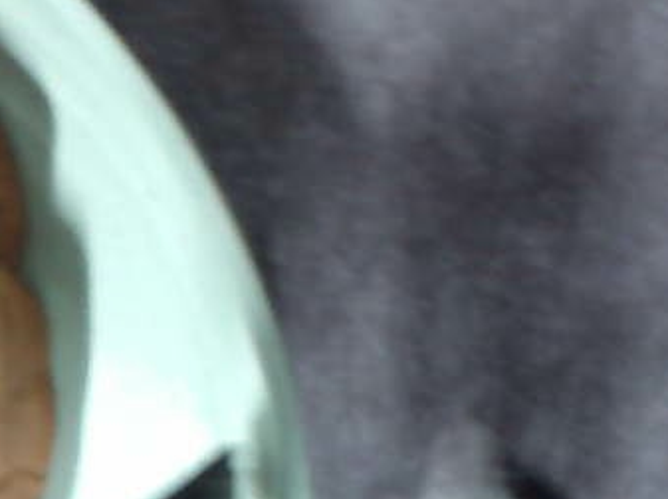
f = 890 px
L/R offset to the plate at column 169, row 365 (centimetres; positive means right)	-3.1
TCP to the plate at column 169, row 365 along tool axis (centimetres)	1.3
